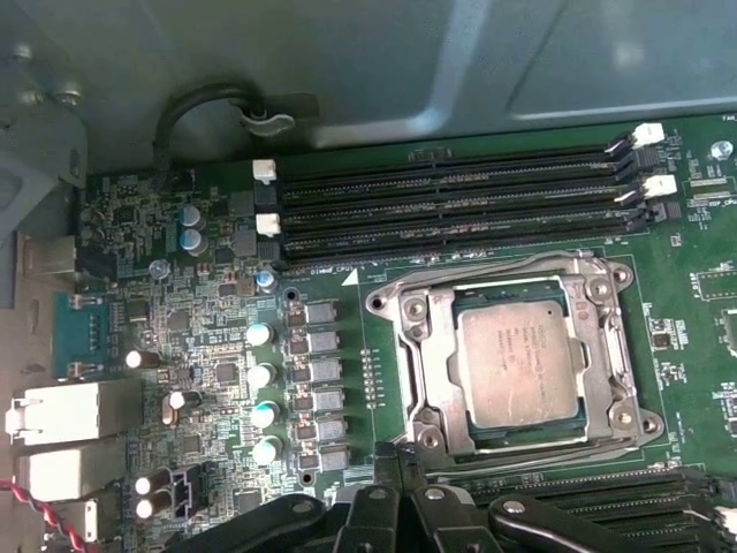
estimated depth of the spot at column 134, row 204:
17.9 centimetres
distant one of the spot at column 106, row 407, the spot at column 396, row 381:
the spot at column 396, row 381
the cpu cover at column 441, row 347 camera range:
16.3 centimetres
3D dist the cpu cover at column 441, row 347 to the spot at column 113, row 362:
12.1 centimetres
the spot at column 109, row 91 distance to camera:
13.4 centimetres
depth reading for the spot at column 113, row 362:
16.8 centimetres
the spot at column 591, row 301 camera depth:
16.8 centimetres
